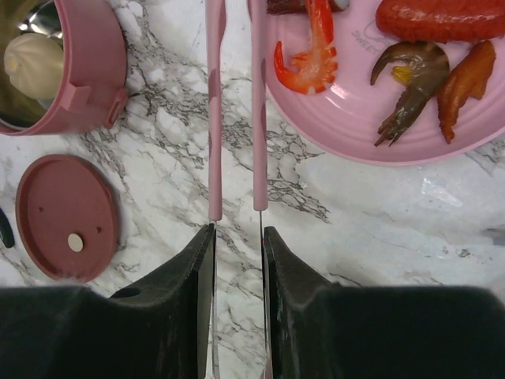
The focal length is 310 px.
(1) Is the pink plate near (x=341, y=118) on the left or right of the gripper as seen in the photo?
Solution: Right.
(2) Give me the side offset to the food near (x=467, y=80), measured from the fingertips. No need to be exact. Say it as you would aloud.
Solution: Right: one hundred forty millimetres.
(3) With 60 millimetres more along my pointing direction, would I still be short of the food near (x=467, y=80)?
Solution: Yes.
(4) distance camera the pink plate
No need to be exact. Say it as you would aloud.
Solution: Two hundred thirty-seven millimetres.
